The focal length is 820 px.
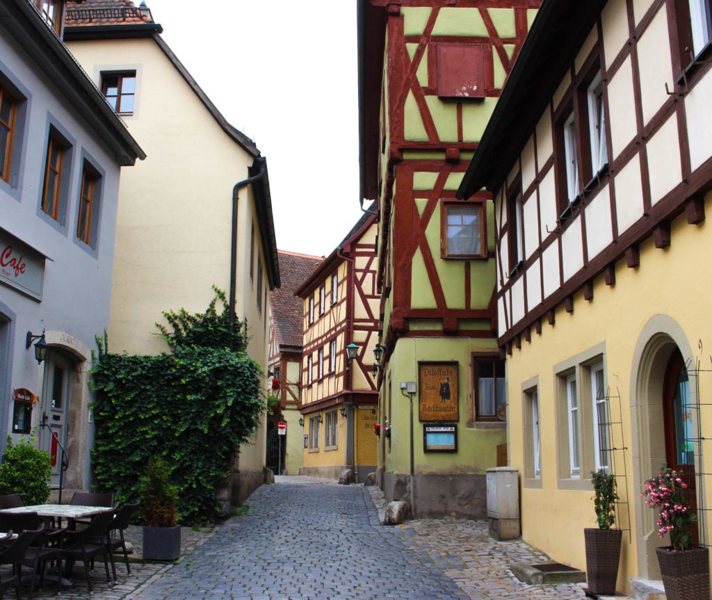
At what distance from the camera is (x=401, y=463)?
14.7m

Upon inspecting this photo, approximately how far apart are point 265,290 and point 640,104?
17.1 m

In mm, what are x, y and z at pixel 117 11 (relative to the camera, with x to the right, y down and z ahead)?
(-4784, -5796, 16438)

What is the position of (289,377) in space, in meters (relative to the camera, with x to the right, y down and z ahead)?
(-3.29, 3.86, 40.56)

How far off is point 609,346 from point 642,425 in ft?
3.39

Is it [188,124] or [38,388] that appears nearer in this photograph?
[38,388]

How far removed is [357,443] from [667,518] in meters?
23.5

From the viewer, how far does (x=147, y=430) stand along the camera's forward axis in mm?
13289

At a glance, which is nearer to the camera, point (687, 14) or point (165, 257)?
point (687, 14)

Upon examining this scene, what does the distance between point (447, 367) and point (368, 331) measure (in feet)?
50.0

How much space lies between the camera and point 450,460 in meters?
14.6

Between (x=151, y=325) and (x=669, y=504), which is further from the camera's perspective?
(x=151, y=325)

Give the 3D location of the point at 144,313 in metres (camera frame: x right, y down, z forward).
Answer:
(-3.87, 0.26, 15.02)

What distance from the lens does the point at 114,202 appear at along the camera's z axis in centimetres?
1354

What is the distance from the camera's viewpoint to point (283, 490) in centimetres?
2092

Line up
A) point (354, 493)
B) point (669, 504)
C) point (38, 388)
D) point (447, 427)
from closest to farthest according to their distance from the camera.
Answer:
point (669, 504), point (38, 388), point (447, 427), point (354, 493)

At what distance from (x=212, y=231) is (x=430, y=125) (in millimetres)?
4673

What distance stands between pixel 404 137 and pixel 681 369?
9.64m

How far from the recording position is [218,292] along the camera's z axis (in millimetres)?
15156

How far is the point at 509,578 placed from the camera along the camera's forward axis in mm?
8984

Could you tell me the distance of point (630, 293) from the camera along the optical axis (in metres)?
7.50

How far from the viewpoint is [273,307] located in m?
42.7

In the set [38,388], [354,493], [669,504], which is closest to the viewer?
[669,504]
